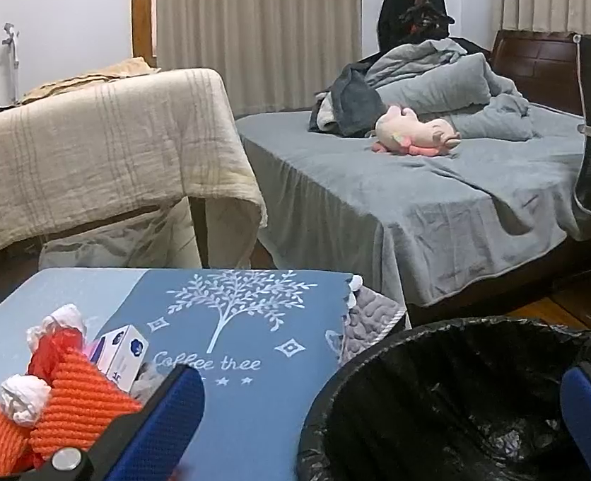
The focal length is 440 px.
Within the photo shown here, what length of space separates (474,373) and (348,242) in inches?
28.43

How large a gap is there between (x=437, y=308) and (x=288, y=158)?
0.775 metres

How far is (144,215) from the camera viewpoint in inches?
93.60

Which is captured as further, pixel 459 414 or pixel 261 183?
pixel 261 183

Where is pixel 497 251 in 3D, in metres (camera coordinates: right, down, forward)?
(0.564, 0.030, 1.126)

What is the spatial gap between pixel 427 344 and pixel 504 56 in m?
3.050

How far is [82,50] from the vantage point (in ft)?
7.653

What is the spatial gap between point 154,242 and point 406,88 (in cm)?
135.4

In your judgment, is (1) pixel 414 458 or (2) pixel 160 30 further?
(2) pixel 160 30

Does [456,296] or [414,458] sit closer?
[414,458]

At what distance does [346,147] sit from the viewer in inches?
61.33

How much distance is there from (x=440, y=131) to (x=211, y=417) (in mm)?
1191

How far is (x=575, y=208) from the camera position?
1.185 m

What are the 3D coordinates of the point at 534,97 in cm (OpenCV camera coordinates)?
(163.0, -103.5, 259.4)

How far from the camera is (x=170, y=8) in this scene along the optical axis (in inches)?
93.97

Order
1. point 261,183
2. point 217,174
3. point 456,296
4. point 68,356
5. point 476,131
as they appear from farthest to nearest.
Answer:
1. point 261,183
2. point 476,131
3. point 456,296
4. point 217,174
5. point 68,356

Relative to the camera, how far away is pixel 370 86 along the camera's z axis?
6.271 feet

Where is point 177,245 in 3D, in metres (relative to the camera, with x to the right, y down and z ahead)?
(-0.563, 0.019, 2.002)

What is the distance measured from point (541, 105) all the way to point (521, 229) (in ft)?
6.286

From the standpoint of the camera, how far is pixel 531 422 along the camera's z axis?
0.416 meters

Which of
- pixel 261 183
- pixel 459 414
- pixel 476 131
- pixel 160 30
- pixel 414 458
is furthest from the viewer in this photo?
pixel 160 30

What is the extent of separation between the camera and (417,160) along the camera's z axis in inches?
50.24

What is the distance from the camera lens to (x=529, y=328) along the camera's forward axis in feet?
1.369
